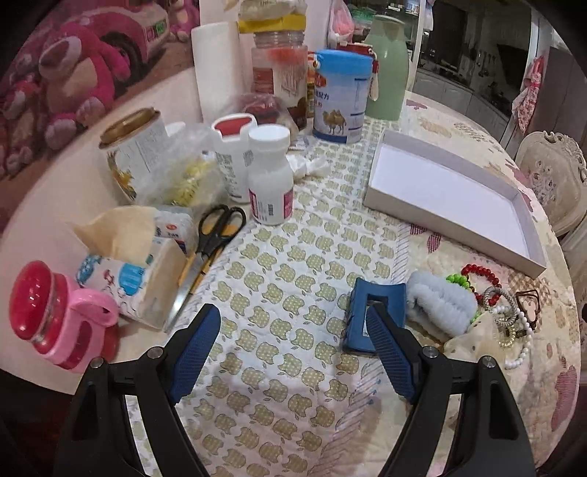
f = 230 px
Could you estimate how far pixel (274, 217) is from the camera?
(a) 13.3 cm (b) 25.5 cm
b

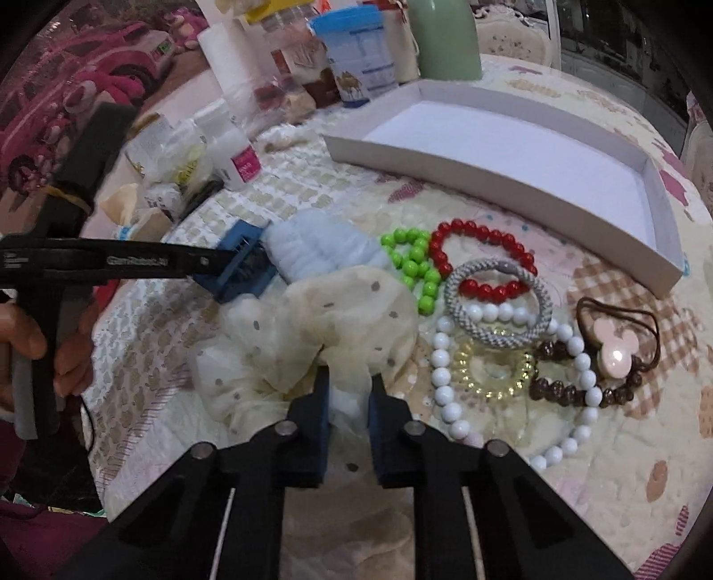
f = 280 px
Could you estimate how far pixel (391, 534) is from the camera?
(a) 9.3 cm (b) 5.2 cm (c) 16.8 cm
a

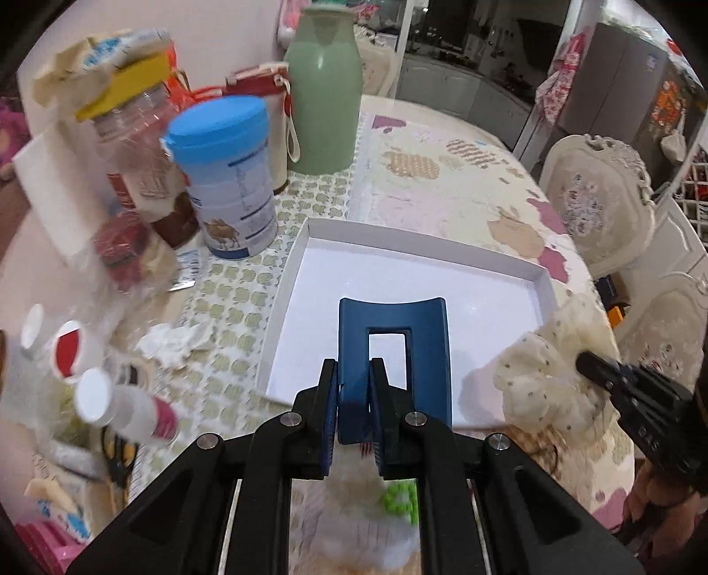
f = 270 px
Could you estimate how far pixel (529, 358) is from the camera?
(a) 16.5 cm (b) 33.5 cm
a

